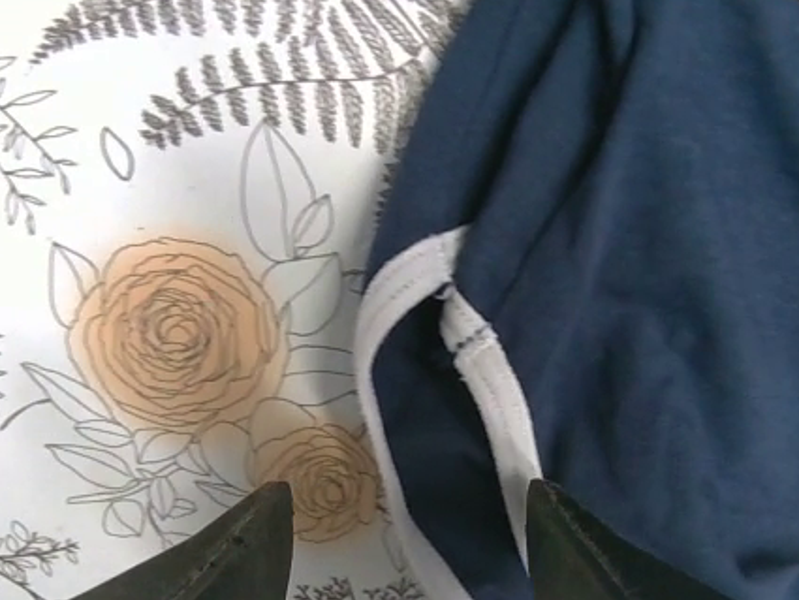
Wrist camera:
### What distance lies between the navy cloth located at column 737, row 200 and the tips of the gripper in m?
0.09

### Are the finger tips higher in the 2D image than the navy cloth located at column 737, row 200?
no

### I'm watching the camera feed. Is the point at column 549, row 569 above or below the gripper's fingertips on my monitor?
below

